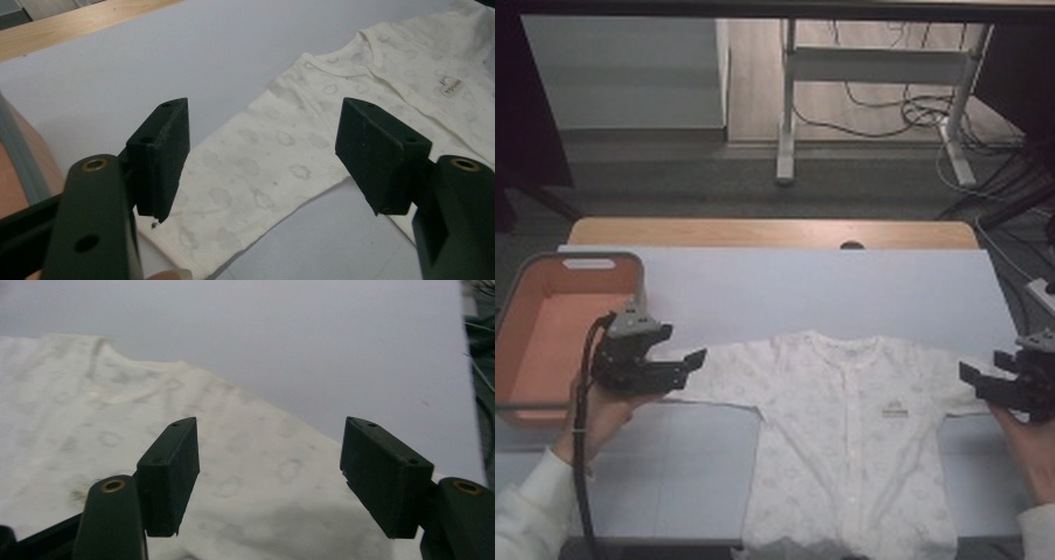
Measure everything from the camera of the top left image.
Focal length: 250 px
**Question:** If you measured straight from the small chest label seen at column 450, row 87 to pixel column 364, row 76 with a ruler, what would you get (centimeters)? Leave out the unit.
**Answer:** 10.1

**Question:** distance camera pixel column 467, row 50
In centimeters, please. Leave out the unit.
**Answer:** 34.2

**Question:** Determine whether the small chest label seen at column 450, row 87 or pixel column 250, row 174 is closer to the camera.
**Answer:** pixel column 250, row 174

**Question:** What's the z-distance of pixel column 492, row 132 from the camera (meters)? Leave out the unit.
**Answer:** 0.261

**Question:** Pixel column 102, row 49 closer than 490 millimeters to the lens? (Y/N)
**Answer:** Y

